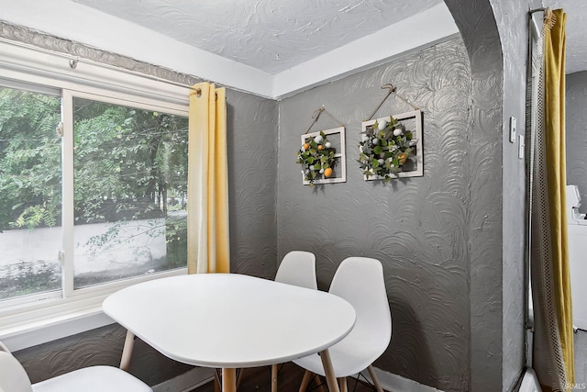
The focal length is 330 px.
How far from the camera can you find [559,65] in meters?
1.81

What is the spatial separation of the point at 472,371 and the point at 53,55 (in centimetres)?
255

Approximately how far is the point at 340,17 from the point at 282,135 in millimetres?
1091

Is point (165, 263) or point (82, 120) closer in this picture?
point (82, 120)

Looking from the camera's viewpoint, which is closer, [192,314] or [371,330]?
[192,314]

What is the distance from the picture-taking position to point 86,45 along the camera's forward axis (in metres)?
1.82

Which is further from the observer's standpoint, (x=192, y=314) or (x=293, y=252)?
(x=293, y=252)

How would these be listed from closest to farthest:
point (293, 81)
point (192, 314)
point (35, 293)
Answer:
point (192, 314), point (35, 293), point (293, 81)

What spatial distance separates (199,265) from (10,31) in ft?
5.15

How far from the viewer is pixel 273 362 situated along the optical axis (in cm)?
100

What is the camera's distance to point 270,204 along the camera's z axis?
276 centimetres

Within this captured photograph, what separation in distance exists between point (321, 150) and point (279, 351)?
5.30 feet

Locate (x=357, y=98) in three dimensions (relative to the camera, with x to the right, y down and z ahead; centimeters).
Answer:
(44, -67, 226)

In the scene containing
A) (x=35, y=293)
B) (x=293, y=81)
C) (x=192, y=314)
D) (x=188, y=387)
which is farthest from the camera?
(x=293, y=81)

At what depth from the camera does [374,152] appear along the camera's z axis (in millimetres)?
2057

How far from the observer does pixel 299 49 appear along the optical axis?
7.57 ft

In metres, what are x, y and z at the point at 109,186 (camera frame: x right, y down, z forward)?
(-1.13, -0.06, 2.00)

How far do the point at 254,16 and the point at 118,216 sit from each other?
1.46m

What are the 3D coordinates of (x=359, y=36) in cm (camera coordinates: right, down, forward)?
(43, -104, 213)

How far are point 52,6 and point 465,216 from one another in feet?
7.99

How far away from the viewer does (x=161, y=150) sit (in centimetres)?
225

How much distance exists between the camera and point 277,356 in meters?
1.01

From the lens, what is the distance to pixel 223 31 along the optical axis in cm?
207
